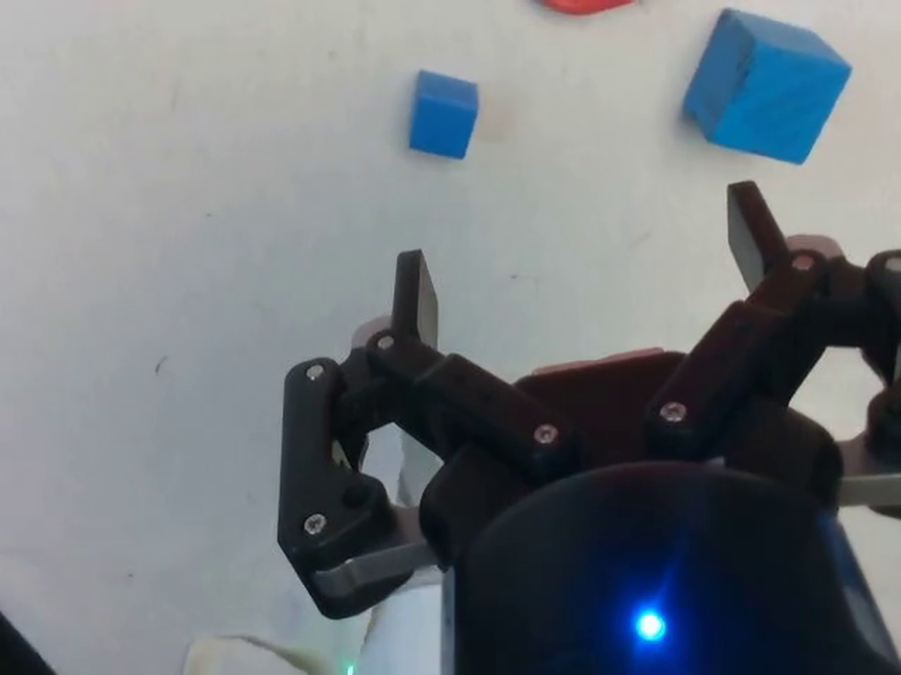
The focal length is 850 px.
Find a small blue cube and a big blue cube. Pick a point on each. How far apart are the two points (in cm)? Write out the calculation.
Small blue cube: at (444, 113), depth ≈ 40.7 cm
Big blue cube: at (767, 83), depth ≈ 38.3 cm
Offset across the image ≈ 14.4 cm
Depth offset = 40.7 − 38.3 = 2.4 cm
Straight-line distance = √(offset across the image² + depth offset²) = √(14.4² + 2.4²) = 14.6 cm
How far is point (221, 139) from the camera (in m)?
0.443
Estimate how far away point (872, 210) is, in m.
0.478
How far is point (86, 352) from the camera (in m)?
0.523
